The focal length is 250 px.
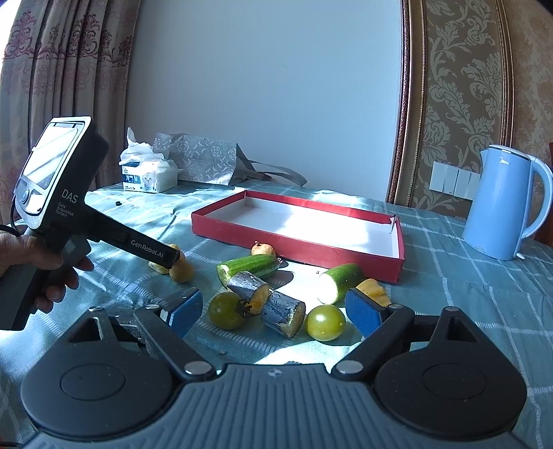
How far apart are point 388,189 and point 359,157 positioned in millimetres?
153

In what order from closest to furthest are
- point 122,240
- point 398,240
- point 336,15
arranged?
point 122,240, point 398,240, point 336,15

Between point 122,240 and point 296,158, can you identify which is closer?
point 122,240

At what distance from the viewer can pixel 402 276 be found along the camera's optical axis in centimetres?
32.3

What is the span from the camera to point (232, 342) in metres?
0.20

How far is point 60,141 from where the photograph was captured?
5.16 inches

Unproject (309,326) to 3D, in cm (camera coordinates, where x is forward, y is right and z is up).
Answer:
(20.9, 3.1, -8.3)

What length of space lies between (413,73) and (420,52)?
0.08 metres

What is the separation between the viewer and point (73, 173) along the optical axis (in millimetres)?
136

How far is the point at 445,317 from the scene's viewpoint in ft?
0.25

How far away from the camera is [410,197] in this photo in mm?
708

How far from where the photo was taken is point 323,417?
1.60 inches

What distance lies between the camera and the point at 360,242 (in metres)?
0.41

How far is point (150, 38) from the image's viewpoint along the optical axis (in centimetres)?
91.0

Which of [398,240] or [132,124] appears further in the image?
[132,124]

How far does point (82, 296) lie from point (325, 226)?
1.292 ft

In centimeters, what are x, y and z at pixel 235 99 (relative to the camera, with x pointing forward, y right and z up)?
(89.0, -14.8, 49.8)

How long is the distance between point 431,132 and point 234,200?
60.6 cm

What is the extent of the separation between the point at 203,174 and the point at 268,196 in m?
0.24

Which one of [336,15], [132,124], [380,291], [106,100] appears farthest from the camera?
[132,124]

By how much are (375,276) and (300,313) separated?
0.466 ft

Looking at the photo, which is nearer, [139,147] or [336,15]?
[139,147]

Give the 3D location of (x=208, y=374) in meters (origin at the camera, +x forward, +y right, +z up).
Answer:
(0.054, -0.016, -0.035)
